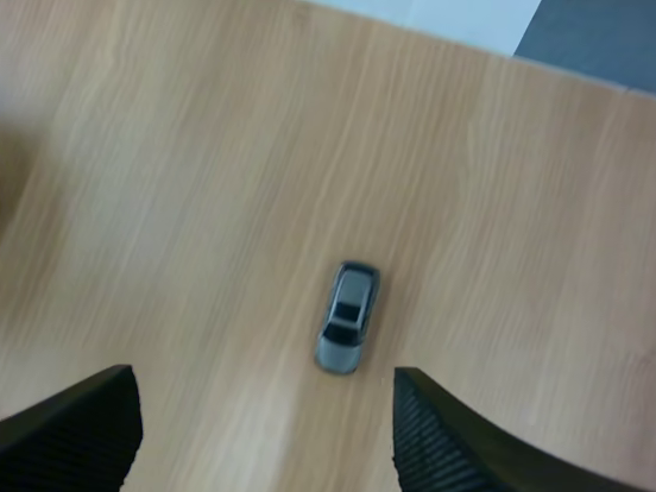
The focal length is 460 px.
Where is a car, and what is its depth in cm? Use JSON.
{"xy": [358, 281], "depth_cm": 27.0}
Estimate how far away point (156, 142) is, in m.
0.306
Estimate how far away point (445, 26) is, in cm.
30.8
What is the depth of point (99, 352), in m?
0.287
